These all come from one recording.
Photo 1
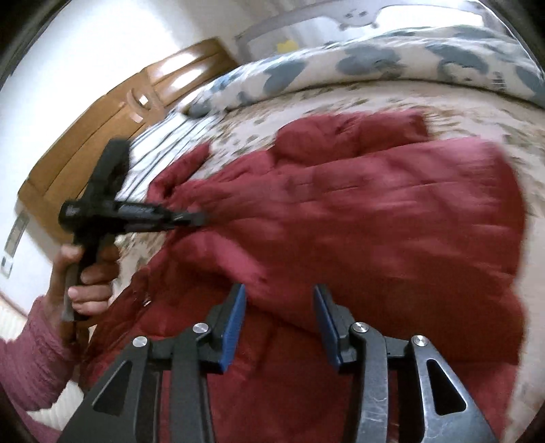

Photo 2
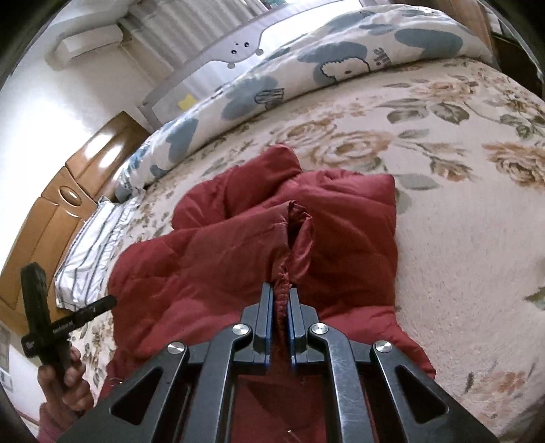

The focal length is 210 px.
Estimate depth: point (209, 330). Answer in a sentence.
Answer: It's 144 mm away.
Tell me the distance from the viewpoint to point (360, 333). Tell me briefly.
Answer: 118 mm, roughly.
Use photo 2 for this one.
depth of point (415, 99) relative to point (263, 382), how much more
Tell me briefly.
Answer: Around 181 mm deeper.
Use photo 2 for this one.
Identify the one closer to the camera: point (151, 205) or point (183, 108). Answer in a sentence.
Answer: Point (151, 205) is closer.
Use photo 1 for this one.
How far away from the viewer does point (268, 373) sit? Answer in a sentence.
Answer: I'd say 131 mm.
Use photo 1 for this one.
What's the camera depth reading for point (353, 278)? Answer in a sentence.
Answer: It's 132 mm away.
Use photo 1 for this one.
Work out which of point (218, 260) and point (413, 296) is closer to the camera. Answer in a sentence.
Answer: It's point (413, 296).
